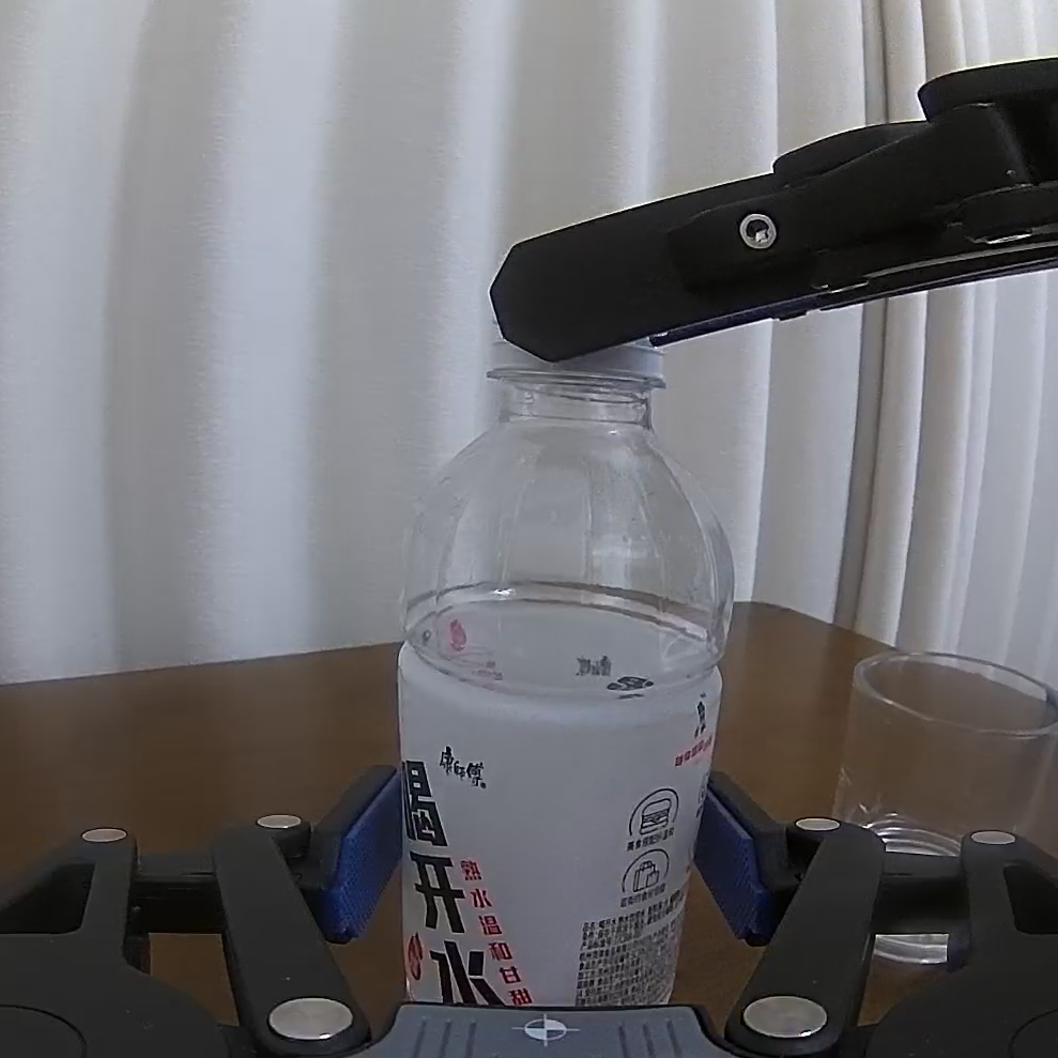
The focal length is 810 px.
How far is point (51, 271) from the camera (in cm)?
37.1
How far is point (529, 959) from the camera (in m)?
0.126
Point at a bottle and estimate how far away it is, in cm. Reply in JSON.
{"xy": [567, 583], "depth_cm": 11.5}
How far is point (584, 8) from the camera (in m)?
0.454
